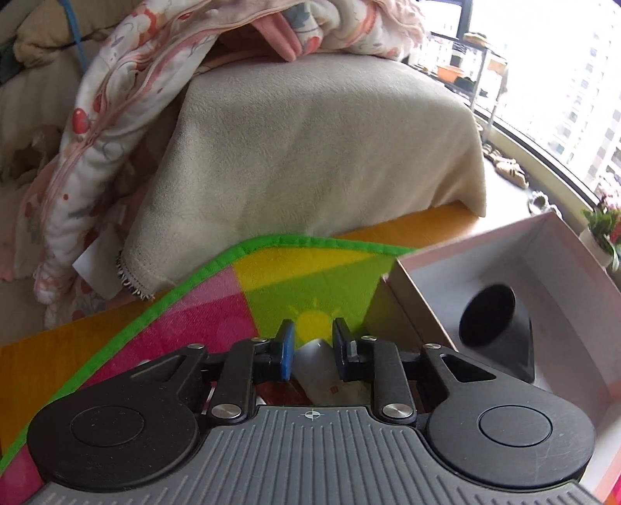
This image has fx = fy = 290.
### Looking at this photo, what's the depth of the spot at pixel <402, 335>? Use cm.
I'd say 14.5 cm.

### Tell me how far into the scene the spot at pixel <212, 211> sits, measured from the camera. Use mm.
The depth is 187 mm.

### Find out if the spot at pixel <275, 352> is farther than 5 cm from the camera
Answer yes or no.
Yes

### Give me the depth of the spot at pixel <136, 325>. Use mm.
Somewhere near 172 mm.

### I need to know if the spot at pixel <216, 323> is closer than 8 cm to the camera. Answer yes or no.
No

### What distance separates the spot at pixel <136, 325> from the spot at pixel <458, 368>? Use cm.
My estimate is 19.3 cm.

